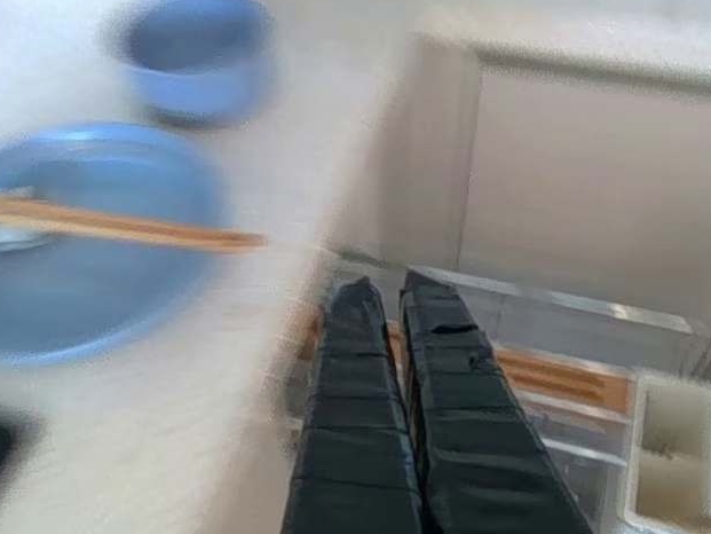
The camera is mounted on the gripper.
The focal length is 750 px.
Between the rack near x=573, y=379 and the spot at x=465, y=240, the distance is 23.3 centimeters.
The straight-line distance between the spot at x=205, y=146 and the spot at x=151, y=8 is 11.9 centimeters.
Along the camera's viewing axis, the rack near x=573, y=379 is 71.4 centimeters out.
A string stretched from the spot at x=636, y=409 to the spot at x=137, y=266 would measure 46.7 centimeters.
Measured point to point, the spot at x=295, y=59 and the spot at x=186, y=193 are 17.6 centimeters apart.
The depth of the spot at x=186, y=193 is 47.7 centimeters.
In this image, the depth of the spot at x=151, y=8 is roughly 56.1 centimeters.
